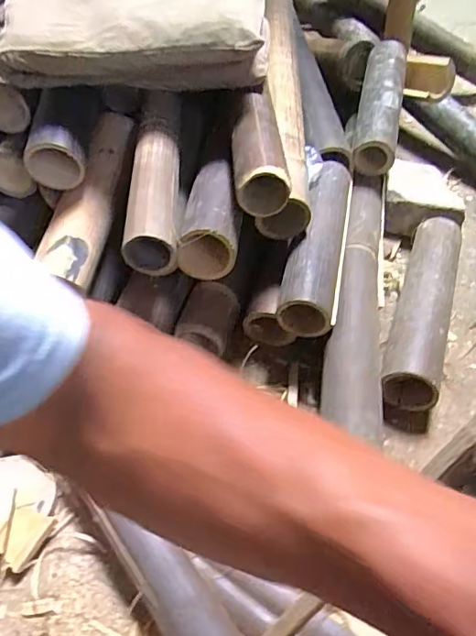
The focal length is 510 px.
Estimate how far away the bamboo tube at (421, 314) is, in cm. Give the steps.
Opposite edges: (433, 217), (406, 411)
Real size ≈ 24.6 cm
Size in pixels = sqrt((433 - 406)^2 + (411 - 217)^2) = 196 px
Distance from the camera = focal length * real size / size in pixels = 510 * 24.6 / 196 = 64.0 cm
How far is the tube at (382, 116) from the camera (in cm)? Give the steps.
Opposite edges: (390, 40), (369, 176)
Real size ≈ 21.7 cm
Size in pixels = sqrt((390 - 369)^2 + (176 - 40)^2) = 138 px
Distance from the camera = focal length * real size / size in pixels = 510 * 21.7 / 138 = 80.2 cm
